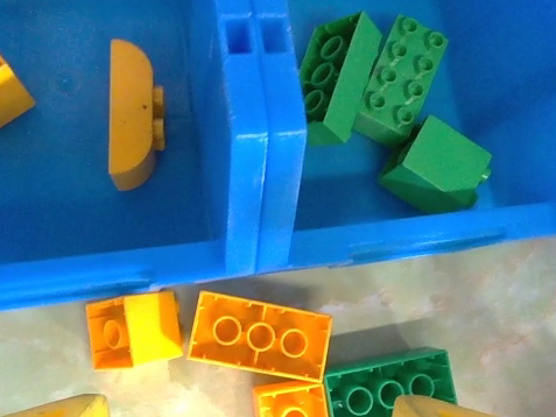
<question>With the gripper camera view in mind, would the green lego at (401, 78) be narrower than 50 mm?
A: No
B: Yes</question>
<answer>B</answer>
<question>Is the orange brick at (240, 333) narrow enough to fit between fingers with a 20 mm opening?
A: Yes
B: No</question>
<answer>B</answer>
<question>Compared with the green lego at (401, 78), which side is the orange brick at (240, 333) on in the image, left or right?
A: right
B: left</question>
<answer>B</answer>
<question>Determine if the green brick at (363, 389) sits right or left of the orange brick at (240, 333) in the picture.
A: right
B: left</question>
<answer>A</answer>
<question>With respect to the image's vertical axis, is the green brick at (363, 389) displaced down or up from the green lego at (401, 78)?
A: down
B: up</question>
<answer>A</answer>
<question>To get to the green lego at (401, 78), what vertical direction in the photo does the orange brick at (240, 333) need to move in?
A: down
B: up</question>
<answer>B</answer>
